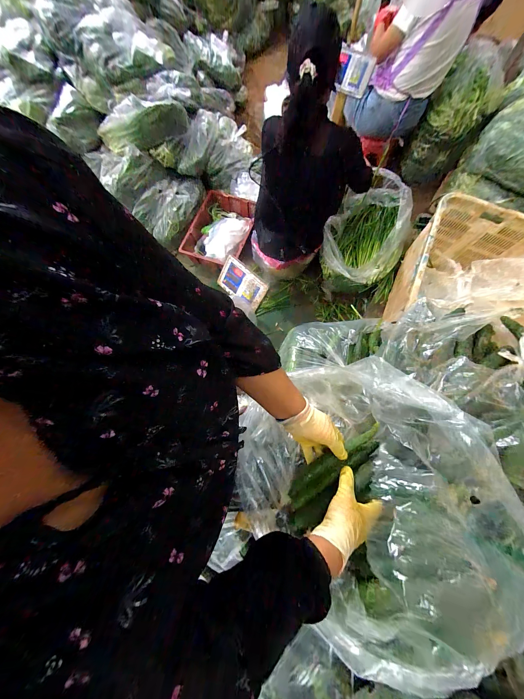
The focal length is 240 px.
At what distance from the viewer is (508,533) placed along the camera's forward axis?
1.206 feet

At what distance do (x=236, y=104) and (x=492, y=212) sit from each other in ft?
5.95

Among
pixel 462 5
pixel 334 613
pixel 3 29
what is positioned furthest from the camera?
pixel 3 29

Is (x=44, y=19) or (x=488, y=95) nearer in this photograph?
(x=44, y=19)

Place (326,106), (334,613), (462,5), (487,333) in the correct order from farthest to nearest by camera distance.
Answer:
(462,5) > (326,106) > (487,333) > (334,613)

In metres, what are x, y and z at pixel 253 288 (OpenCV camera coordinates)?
(-0.034, -0.268, 1.026)

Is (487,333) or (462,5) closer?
(487,333)

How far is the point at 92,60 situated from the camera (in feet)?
3.65

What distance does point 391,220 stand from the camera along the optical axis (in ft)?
4.29

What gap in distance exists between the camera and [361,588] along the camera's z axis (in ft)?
1.18

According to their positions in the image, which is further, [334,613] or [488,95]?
[488,95]

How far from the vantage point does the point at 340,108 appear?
1.34m

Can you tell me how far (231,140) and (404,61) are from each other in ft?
3.11

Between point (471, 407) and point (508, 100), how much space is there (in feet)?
6.08

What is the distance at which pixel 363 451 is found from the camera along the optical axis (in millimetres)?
457

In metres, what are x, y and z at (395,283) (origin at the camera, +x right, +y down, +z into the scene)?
(0.668, -0.333, 1.184)

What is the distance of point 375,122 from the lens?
142.4cm

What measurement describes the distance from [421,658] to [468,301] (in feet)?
2.05

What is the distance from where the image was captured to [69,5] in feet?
3.33

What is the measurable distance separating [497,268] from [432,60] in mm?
1133

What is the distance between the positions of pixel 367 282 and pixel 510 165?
805 mm

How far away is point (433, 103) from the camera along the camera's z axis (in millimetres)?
1333

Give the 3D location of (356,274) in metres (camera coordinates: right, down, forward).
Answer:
(0.496, -0.394, 1.238)
